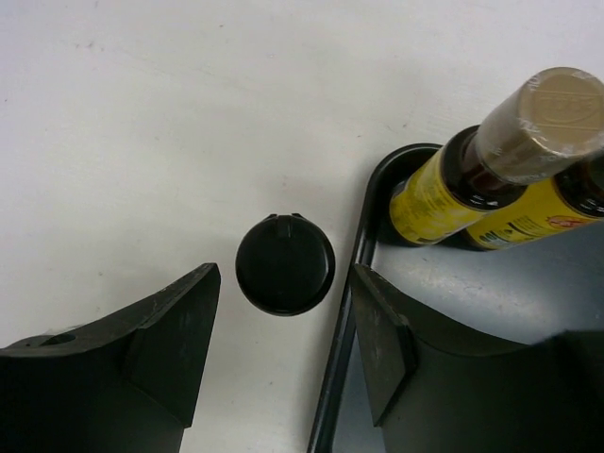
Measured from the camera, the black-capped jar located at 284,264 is fifteen centimetres away.
